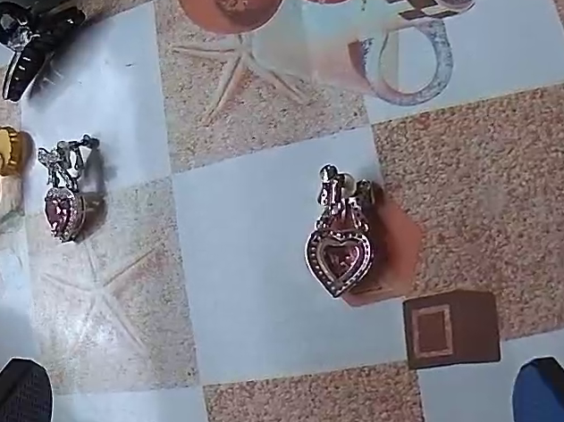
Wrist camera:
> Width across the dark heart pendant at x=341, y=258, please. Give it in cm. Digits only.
1.8
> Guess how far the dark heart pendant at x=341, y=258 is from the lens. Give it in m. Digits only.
0.149
